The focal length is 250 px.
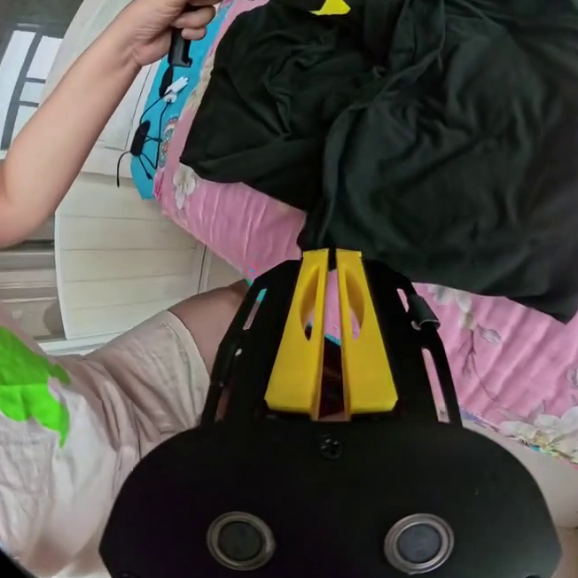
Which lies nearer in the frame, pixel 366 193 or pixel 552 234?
pixel 552 234

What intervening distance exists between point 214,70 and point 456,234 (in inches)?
23.30

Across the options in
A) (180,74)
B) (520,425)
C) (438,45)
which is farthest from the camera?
(180,74)

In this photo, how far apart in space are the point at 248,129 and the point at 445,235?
0.341m

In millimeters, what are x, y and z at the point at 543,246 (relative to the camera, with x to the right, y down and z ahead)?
(210, -27, 131)

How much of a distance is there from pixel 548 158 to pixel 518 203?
54 millimetres

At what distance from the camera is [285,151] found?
0.299 m

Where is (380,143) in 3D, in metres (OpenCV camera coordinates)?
(0.089, -0.146, 0.209)

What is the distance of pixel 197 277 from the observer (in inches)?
76.38

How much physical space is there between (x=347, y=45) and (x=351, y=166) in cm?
20.5

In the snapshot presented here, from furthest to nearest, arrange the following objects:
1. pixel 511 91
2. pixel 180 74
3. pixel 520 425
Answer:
pixel 180 74 > pixel 520 425 > pixel 511 91

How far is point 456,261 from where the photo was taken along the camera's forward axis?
0.191 metres

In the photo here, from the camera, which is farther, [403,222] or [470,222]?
[403,222]

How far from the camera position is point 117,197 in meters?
1.239

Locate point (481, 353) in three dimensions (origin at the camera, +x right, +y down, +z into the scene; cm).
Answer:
(19.9, 7.7, 20.8)

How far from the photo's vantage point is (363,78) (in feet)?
0.737

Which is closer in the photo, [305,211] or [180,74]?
[305,211]

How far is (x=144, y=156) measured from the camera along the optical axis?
0.872 metres

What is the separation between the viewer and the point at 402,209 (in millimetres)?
216

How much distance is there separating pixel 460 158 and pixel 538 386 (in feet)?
0.841

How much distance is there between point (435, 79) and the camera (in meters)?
0.165

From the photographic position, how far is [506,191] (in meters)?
0.148

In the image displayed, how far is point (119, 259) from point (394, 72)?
1757mm
